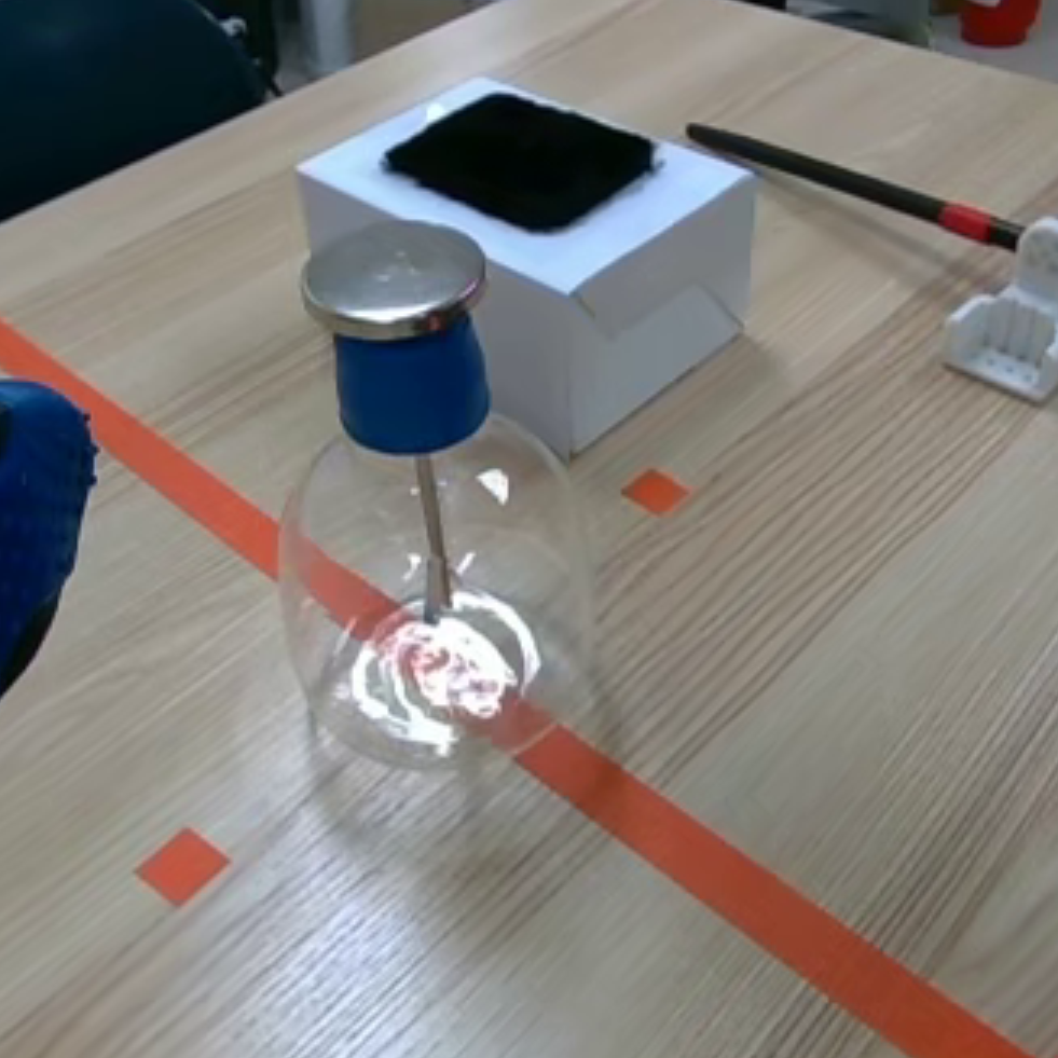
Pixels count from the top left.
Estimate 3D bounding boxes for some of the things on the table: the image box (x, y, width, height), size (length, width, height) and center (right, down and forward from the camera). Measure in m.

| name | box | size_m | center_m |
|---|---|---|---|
| glass jar | [278, 223, 314, 544] | [0.085, 0.058, 0.157] | [-0.028, 0.003, 0.356] |

